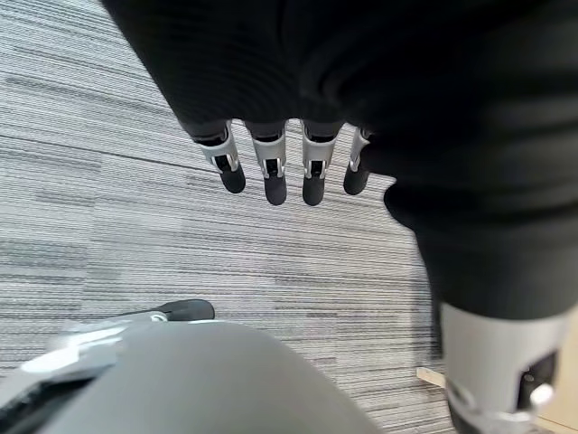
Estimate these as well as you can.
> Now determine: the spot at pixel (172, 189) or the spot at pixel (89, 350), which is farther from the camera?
the spot at pixel (172, 189)
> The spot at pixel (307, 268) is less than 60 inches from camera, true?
yes
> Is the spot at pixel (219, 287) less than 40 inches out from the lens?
yes
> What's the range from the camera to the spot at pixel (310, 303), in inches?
24.3 inches
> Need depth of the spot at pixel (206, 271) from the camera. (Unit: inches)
21.4 inches
